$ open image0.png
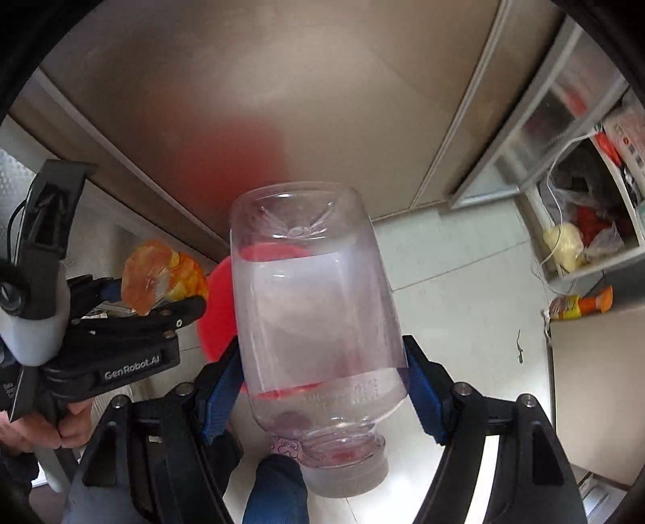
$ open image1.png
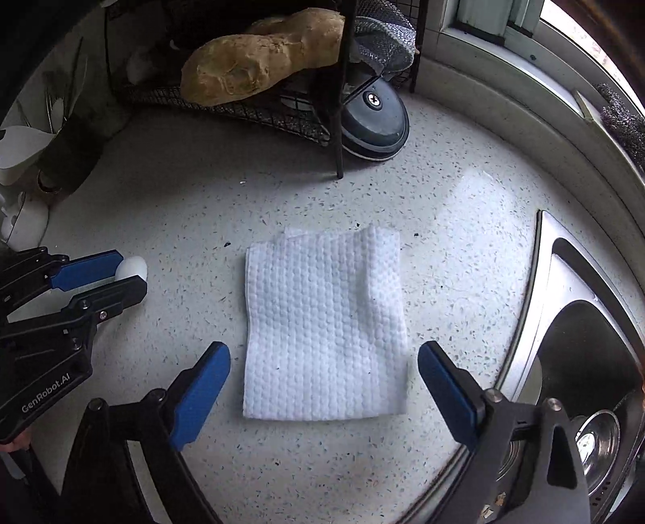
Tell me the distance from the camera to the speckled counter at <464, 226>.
Around 13.9 cm
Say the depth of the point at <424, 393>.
Around 11.1 cm
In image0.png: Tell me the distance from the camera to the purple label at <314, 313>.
Around 9.7 cm
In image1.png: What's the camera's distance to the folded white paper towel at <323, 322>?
Around 11.9 cm
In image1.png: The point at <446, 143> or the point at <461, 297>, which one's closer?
The point at <461, 297>
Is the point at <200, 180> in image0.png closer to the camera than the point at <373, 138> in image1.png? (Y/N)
N
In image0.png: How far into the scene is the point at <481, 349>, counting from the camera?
Around 52.1 cm
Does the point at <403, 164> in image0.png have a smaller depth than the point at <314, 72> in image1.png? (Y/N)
N
